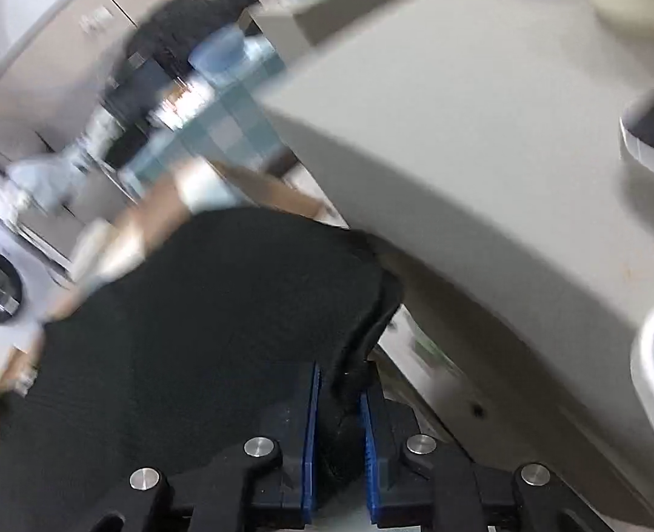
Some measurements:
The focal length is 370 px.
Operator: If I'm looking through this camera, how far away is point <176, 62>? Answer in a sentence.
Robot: From the viewpoint of this photo, point <176, 62> is 1.180 m away.
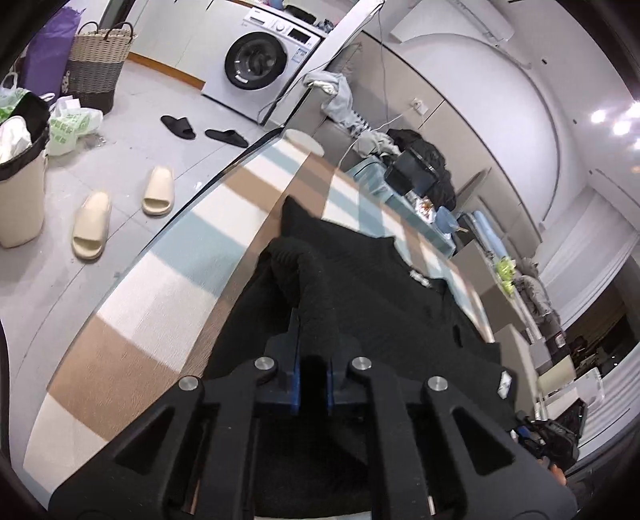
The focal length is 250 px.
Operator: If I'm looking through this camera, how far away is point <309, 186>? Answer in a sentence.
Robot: From the viewpoint of this photo, point <309, 186> is 0.455 m away.
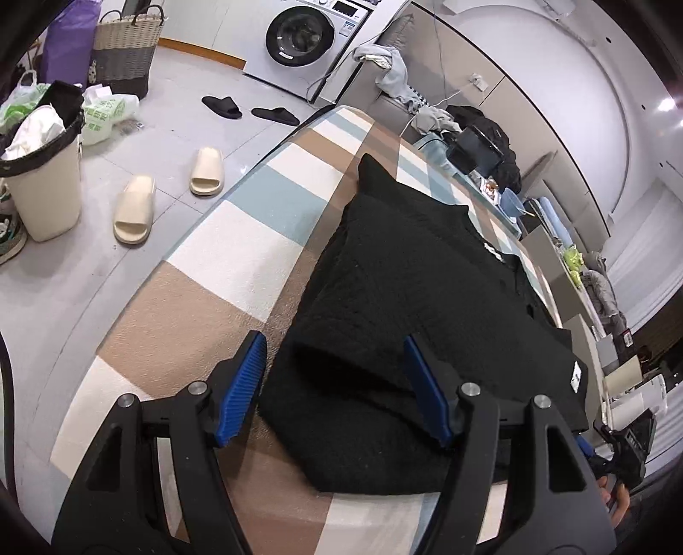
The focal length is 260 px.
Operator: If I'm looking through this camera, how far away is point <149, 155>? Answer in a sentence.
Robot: From the viewpoint of this photo, point <149, 155> is 0.831 m away.
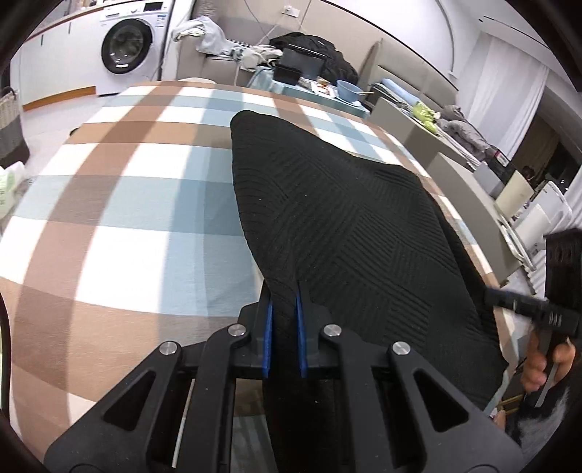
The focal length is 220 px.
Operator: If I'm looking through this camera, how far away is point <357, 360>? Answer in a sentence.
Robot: From the viewpoint of this photo, point <357, 360> is 0.062 m away.
